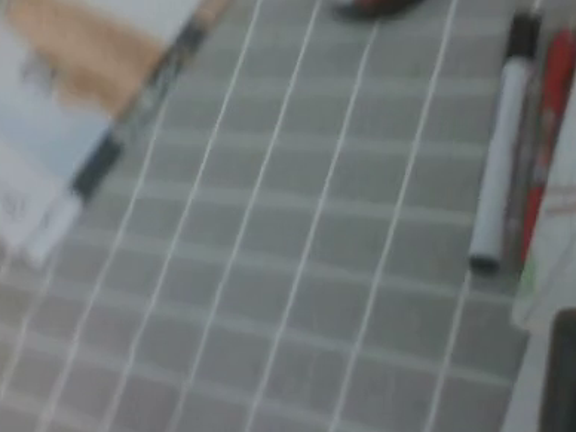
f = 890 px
pixel (281, 202) depth (from camera):
51.3 cm
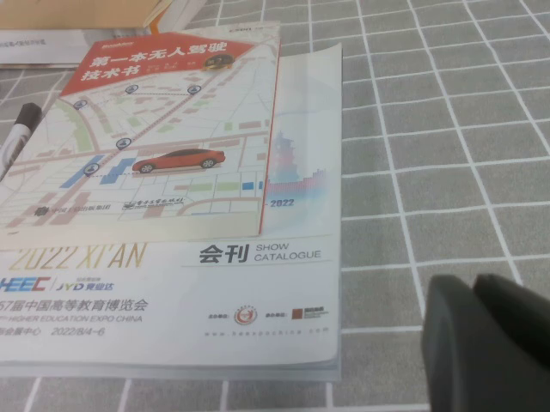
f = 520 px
pixel (503, 52) depth (from camera):
40.6 cm
